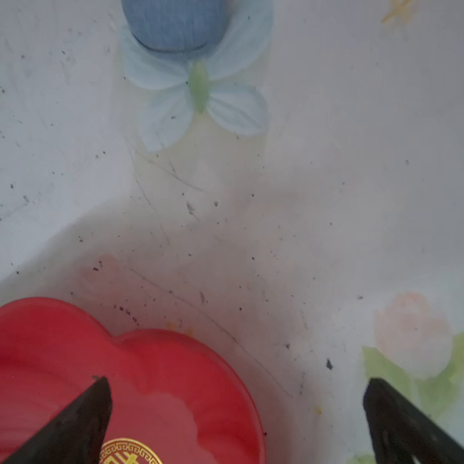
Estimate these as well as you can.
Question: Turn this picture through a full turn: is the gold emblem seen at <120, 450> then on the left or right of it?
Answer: left

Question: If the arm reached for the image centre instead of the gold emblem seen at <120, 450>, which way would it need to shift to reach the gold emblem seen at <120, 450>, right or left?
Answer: left

